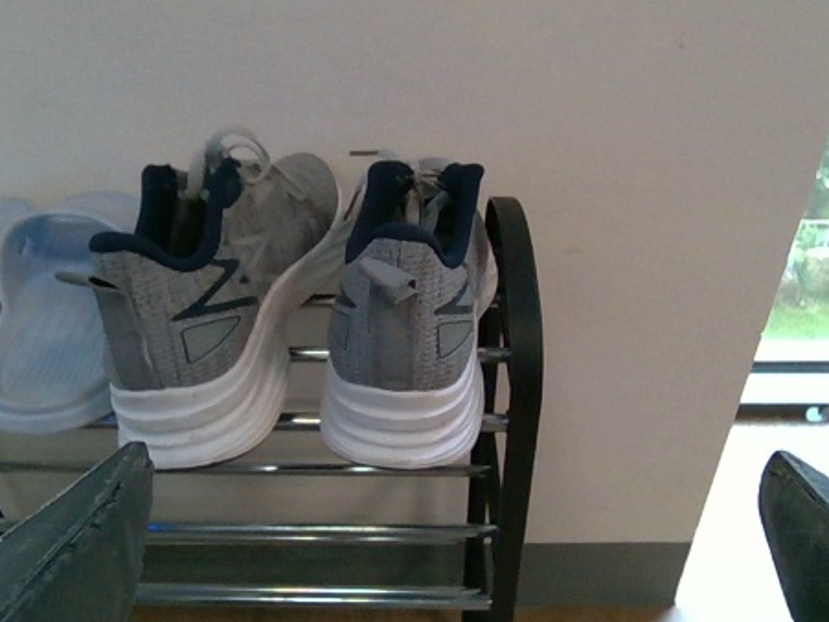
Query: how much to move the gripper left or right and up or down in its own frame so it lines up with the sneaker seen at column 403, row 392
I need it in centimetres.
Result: To line the gripper up with the sneaker seen at column 403, row 392 in its own frame, it should move 0.6 centimetres to the left and 14.0 centimetres down.
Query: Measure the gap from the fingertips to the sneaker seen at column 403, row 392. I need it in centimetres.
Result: The straight-line distance between the gripper tips and the sneaker seen at column 403, row 392 is 24.8 centimetres.
